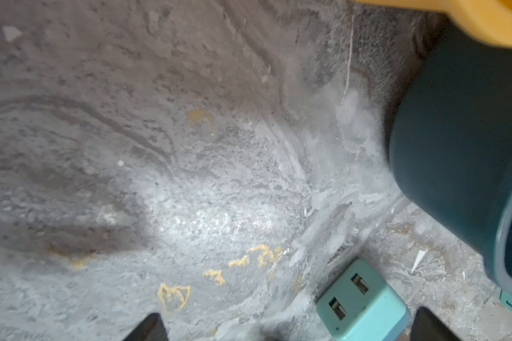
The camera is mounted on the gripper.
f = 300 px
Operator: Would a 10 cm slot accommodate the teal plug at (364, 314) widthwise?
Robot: yes
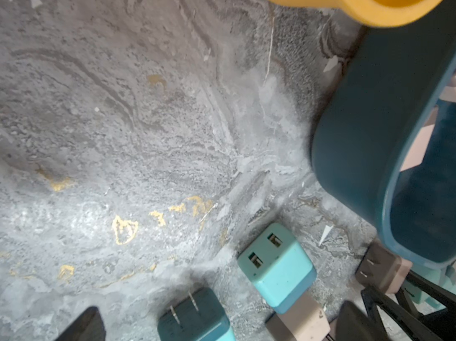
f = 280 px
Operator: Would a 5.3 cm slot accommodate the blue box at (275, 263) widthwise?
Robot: yes
